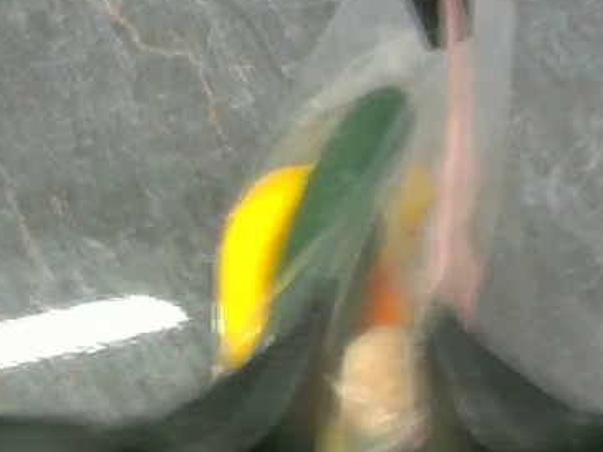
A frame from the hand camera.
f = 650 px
At what distance from the camera does the surface at (x=136, y=65) appear?
A: 51 centimetres
B: 79 centimetres
Answer: A
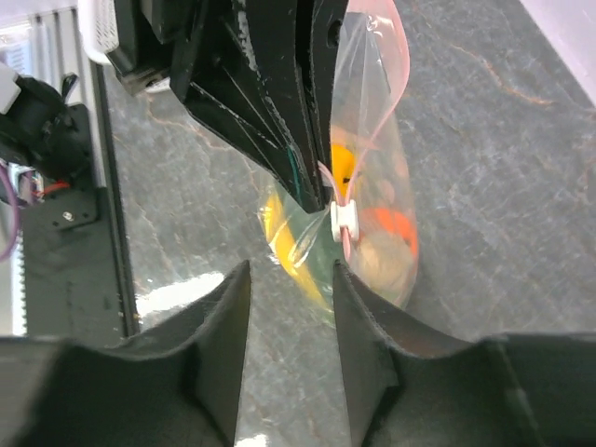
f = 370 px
At what distance from the camera does the surface at (x=23, y=152) appear?
A: 65 centimetres
B: 103 centimetres
C: 40 centimetres
Answer: C
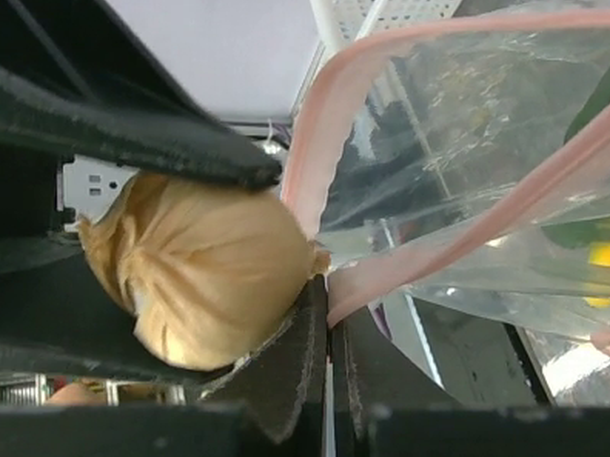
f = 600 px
At what distance from the camera does the surface at (x=153, y=113) appear?
A: 6 centimetres
B: 12 centimetres
C: 25 centimetres
Answer: B
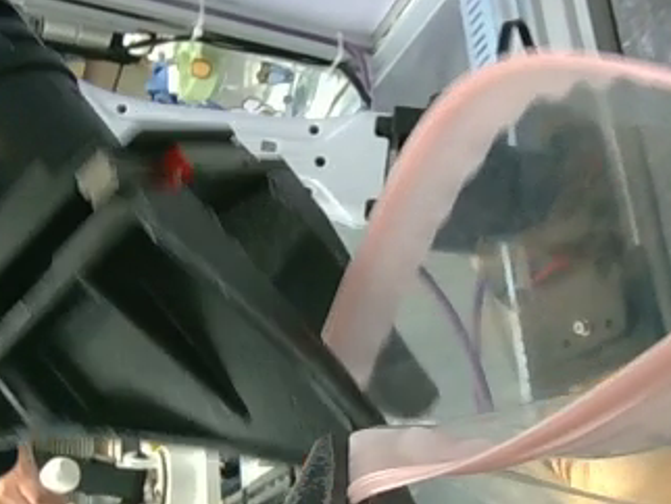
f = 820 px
At what distance from the camera does the surface at (x=205, y=353) appear?
A: 74 centimetres
B: 29 centimetres
C: 47 centimetres
D: 19 centimetres
Answer: D
